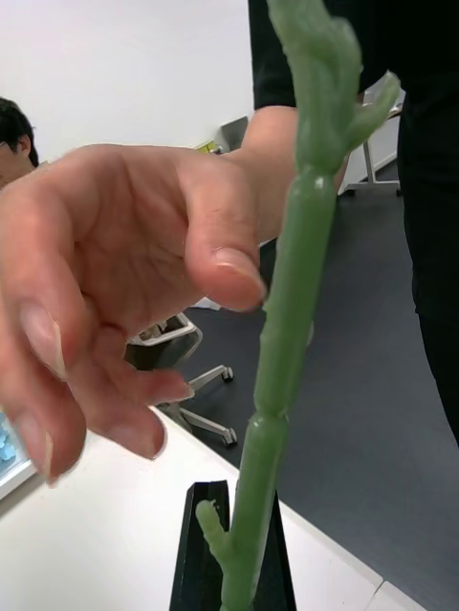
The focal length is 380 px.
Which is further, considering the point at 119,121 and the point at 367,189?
the point at 367,189

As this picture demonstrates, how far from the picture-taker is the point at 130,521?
49.8 cm

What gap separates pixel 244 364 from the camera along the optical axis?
6.240ft

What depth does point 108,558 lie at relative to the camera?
0.463m

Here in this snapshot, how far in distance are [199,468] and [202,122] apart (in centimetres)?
232.4

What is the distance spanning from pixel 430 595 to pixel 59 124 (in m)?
2.404

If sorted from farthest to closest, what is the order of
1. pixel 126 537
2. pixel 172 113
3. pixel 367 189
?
pixel 367 189
pixel 172 113
pixel 126 537

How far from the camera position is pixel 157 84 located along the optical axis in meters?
2.182

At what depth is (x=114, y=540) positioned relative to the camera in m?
0.482

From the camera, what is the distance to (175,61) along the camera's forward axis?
2.211 metres

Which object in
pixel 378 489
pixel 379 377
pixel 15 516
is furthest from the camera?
pixel 379 377

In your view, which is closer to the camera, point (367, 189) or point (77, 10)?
point (77, 10)

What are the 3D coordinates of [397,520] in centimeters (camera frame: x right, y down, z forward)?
(49.8, 61.9, 107.4)

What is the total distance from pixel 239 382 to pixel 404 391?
0.718 m

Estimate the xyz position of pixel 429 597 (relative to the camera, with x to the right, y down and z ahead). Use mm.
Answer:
(505, 716, 917)

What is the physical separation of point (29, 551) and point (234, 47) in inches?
109.13

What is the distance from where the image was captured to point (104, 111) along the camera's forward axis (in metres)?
2.064

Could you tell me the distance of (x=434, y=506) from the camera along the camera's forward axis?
1070mm

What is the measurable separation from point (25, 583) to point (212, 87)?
8.486ft

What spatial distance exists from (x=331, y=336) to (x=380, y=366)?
12.44 inches

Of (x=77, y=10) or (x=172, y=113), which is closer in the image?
(x=77, y=10)

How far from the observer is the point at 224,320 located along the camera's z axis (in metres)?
2.330

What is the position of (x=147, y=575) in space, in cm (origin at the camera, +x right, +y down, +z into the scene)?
(-8.9, 31.1, 42.9)
